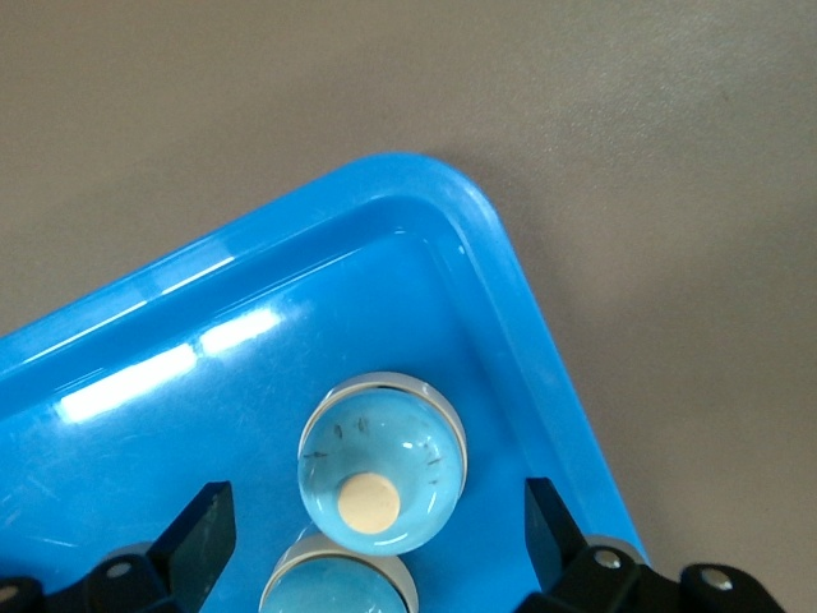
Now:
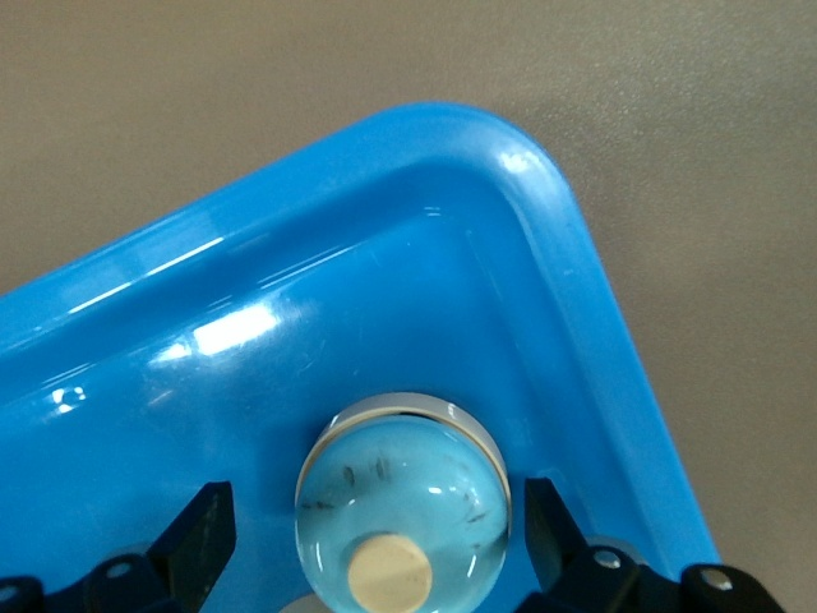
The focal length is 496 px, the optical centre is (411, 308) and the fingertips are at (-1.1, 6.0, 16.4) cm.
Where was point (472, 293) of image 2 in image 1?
[433, 293]
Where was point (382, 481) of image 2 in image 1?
[363, 435]
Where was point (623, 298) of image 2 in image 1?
[550, 294]
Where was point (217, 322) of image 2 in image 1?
[229, 322]
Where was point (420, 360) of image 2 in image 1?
[394, 346]
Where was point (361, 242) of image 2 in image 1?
[348, 253]
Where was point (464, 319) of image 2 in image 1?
[427, 314]
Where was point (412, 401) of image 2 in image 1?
[387, 378]
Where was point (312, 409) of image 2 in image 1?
[311, 385]
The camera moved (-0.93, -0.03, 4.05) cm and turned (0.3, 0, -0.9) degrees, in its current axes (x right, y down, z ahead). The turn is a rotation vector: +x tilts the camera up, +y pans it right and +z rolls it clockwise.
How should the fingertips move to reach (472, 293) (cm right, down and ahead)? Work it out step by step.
Same point in image 1: (433, 293)
Lens distortion: small
Corrected for the turn = (433, 293) rotated by (-0.3, 0, 0.9) degrees = (433, 296)
Disparity in x = 433 − 472 = -39 px
Pixels from centre = 433 − 411 = 22 px
Depth = (focal length × move right − pixels from centre × move ahead) / disparity = (496 × (-0.93) − 22 × 4.05) / (-39) = (-461.28 − 89.1) / (-39) = -550.38 / (-39) = 14.1 cm
Right of the camera = (x − centre x) × depth / focal length = (472 − 411) × 14.1 / 496 = 1.7 cm
Down from the camera = (y − centre y) × depth / focal length = (293 − 308) × 14.1 / 496 = -0.4 cm
Offset = (right, down, depth) − fingertips = (1.7, -0.4, 14.1) − (-1.1, 6.0, 16.4) = (2.8, -6.4, -2.3) cm
Between the fingers? no
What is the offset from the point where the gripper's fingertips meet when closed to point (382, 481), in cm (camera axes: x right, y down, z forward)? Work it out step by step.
Same point in image 1: (363, 435)
Lens distortion: small
Corrected for the turn = (363, 435) rotated by (-0.3, 0, 0.9) degrees = (361, 437)
Disparity in y = 437 − 481 = -44 px
Pixels from centre = 437 − 308 = 129 px
Depth = (focal length × move down − pixels from centre × move ahead) / disparity = (496 × (-0.03) − 129 × 4.05) / (-44) = (-14.88 − 522.45) / (-44) = -537.33 / (-44) = 12.2 cm
Right of the camera = (x − centre x) × depth / focal length = (382 − 411) × 12.2 / 496 = -0.7 cm
Down from the camera = (y − centre y) × depth / focal length = (481 − 308) × 12.2 / 496 = 4.3 cm
Offset = (right, down, depth) − fingertips = (-0.7, 4.3, 12.2) − (-1.1, 6.0, 16.4) = (0.4, -1.7, -4.2) cm
Between the fingers? no
